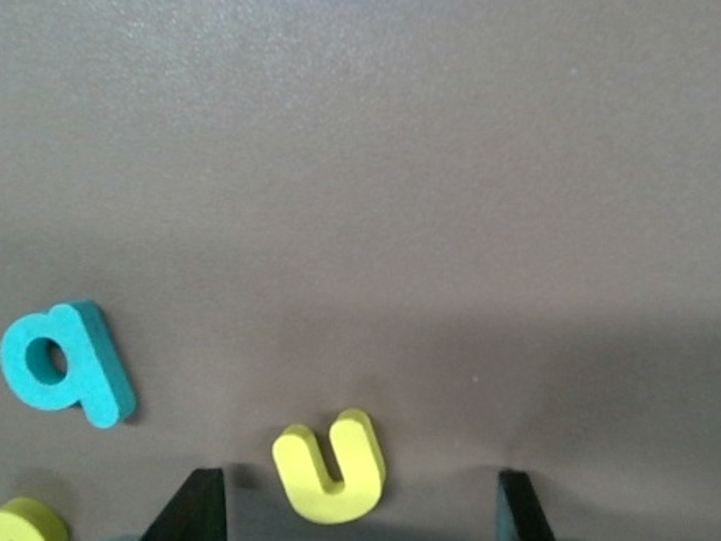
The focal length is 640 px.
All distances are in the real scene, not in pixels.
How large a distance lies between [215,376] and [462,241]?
69 mm

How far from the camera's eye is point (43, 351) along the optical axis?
0.16m

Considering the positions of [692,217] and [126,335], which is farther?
[126,335]

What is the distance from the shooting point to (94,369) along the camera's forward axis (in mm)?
156

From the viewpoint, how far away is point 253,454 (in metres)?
0.16

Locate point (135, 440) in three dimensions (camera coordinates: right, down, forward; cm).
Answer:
(-5.7, 4.3, 16.5)

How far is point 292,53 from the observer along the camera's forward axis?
148 mm

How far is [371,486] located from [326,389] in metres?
0.03

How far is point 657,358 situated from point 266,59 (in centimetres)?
11.5

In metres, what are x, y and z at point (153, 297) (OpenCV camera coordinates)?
(-0.051, 0.007, 0.160)

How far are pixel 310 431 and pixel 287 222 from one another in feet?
0.17

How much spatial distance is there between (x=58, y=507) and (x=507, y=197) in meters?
0.14

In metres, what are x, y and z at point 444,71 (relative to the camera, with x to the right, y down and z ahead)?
(0.019, -0.045, 0.143)

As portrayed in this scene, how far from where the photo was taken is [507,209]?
0.473ft

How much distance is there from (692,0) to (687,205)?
0.04 m

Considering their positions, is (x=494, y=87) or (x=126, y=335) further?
(x=126, y=335)

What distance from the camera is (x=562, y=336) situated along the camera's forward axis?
5.73 inches

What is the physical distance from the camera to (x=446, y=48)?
0.467 feet

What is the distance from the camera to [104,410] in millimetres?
157

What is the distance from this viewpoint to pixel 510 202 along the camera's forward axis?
0.14 meters

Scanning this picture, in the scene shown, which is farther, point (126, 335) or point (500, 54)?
point (126, 335)
